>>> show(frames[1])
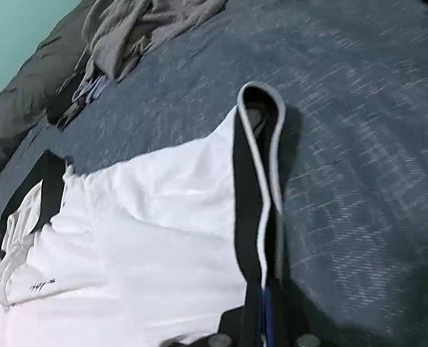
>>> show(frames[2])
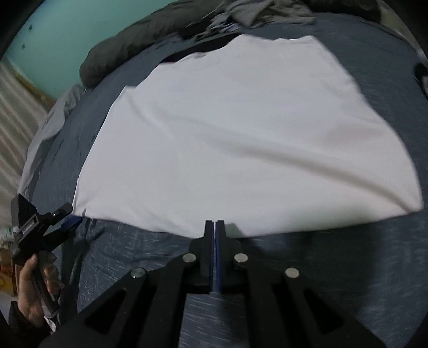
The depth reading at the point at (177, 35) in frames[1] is 43.1 cm.
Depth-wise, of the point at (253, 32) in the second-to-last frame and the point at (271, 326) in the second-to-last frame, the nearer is the point at (271, 326) in the second-to-last frame.
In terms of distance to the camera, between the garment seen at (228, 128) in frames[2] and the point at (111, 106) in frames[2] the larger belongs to the point at (111, 106) in frames[2].
